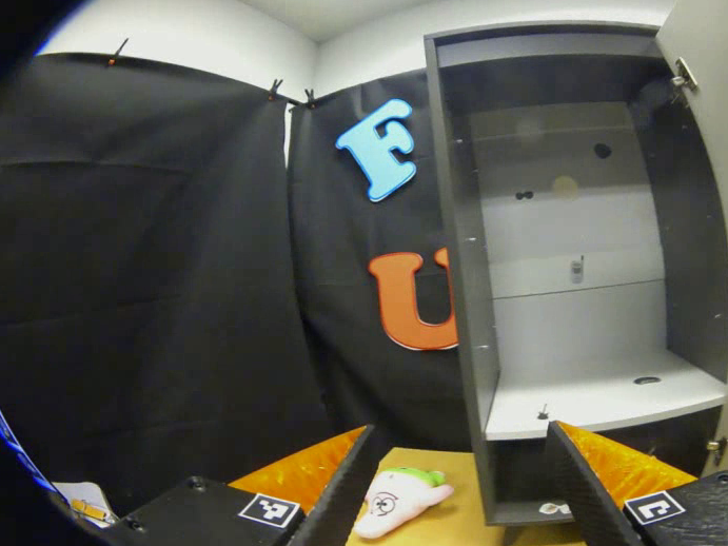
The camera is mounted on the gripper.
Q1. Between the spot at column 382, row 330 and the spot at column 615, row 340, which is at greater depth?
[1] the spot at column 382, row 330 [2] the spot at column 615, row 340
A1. [1]

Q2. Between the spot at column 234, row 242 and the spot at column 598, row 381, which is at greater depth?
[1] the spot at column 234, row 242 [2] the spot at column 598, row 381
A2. [1]

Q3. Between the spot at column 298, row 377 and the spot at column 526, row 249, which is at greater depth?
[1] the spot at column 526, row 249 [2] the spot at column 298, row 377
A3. [2]

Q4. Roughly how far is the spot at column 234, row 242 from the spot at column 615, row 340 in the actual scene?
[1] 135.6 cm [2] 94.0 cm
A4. [2]

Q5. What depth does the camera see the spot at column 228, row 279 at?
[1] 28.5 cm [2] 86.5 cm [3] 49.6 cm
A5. [2]

